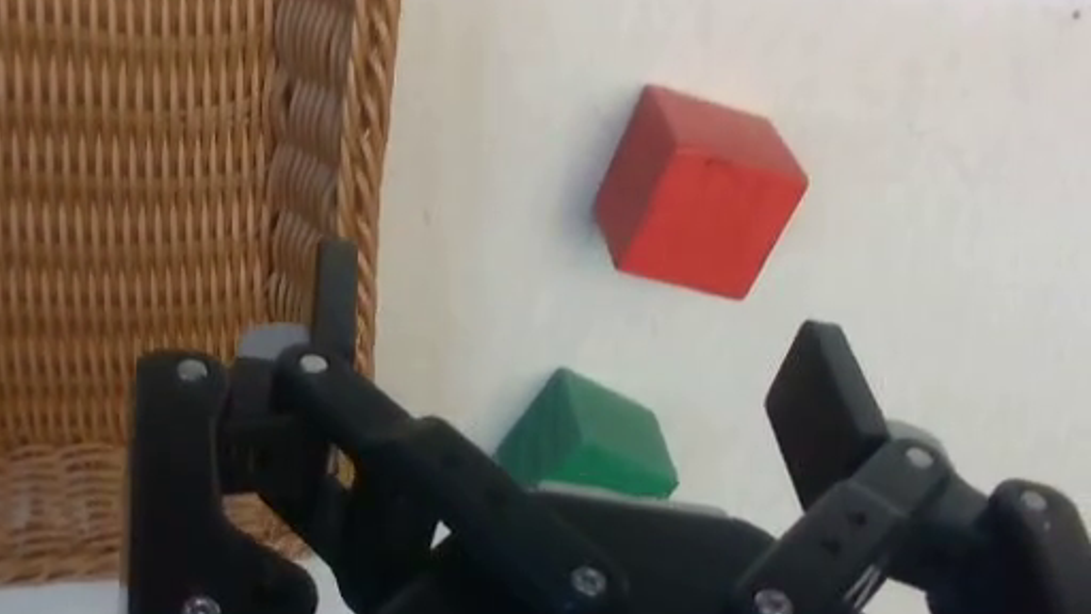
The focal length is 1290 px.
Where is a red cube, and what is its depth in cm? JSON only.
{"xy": [704, 186], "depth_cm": 43.0}
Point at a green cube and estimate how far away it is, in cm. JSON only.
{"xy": [582, 433], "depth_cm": 50.1}
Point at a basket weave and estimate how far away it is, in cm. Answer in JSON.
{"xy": [28, 175], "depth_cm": 44.7}
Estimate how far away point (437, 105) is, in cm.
45.7
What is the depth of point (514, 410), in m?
0.546
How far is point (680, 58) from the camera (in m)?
0.453
